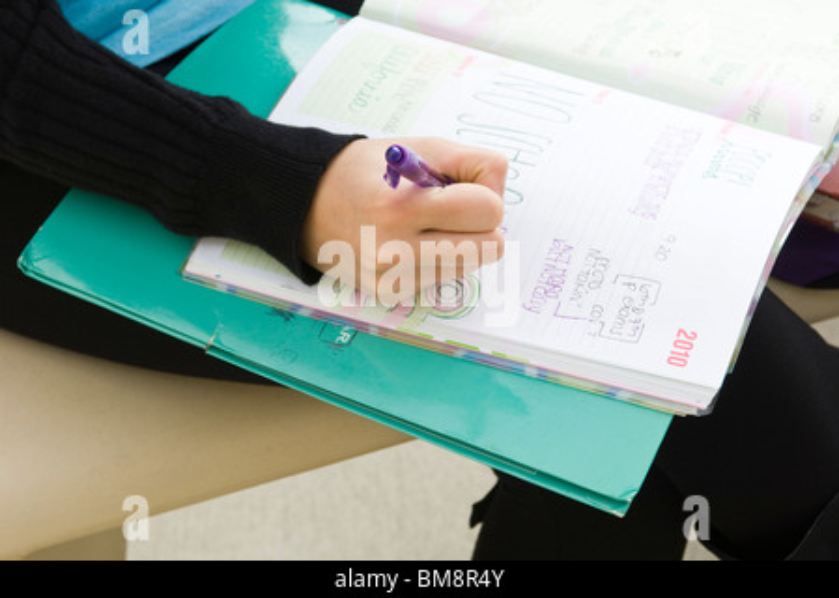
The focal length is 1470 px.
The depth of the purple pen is 56.9 cm.
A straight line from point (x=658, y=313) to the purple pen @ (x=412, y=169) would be 11.6 cm long.
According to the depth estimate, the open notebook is 61.9 cm from the camera.
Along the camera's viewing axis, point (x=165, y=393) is 67.6 cm out.
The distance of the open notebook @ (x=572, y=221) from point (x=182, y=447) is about 20.4 cm.
